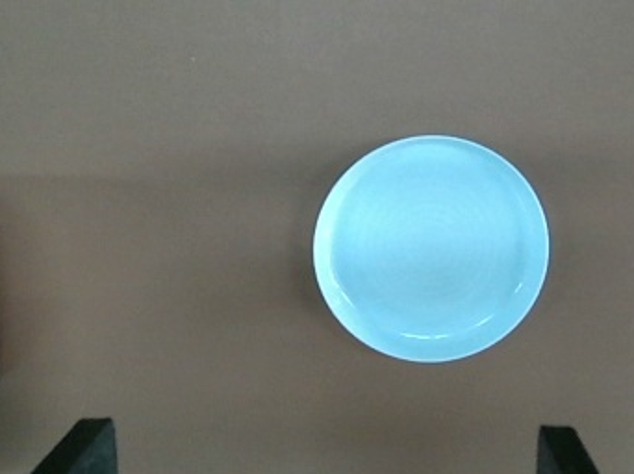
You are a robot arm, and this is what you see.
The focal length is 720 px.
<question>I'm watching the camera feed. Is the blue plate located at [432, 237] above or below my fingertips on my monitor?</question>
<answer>In the 2D image, the blue plate located at [432, 237] is above the fingertips.</answer>
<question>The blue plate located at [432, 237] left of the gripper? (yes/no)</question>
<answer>No.</answer>
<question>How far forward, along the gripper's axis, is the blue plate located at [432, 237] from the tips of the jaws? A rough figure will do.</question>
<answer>41 cm ahead.</answer>
